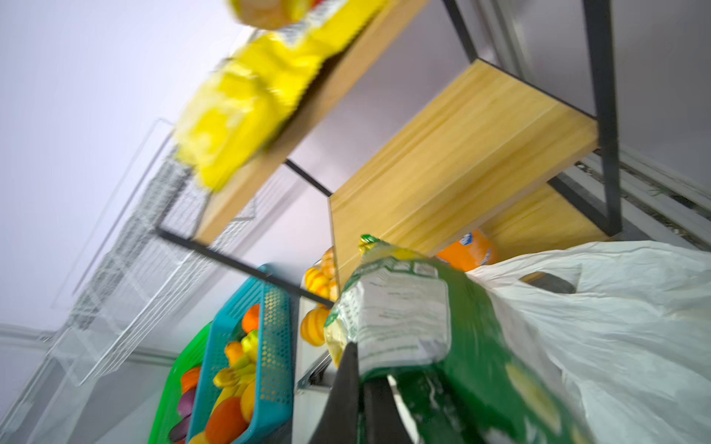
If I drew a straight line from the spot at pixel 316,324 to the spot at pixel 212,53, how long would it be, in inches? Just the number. 18.6
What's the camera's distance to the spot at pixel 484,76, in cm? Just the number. 30.8
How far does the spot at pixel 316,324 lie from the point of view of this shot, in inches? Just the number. 20.1
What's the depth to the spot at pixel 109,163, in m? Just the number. 0.423
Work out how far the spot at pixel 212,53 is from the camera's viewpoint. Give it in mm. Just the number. 360
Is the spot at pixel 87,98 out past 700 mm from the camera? No
